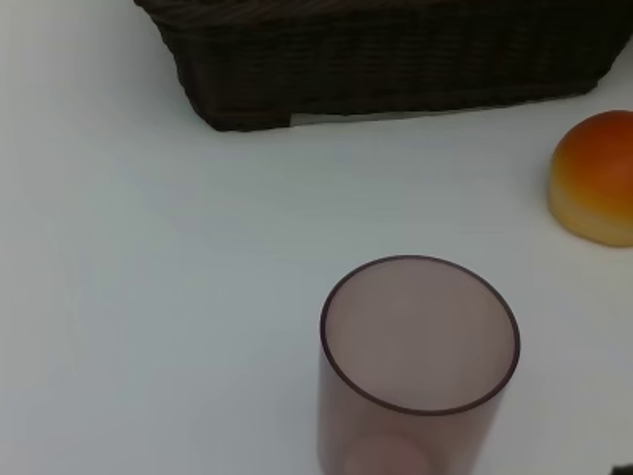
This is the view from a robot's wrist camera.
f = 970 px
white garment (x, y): Not found.
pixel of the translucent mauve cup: column 418, row 381
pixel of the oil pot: Not in the image.
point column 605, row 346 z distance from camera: 45.5 cm.
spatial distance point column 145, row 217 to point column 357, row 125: 13.4 cm.
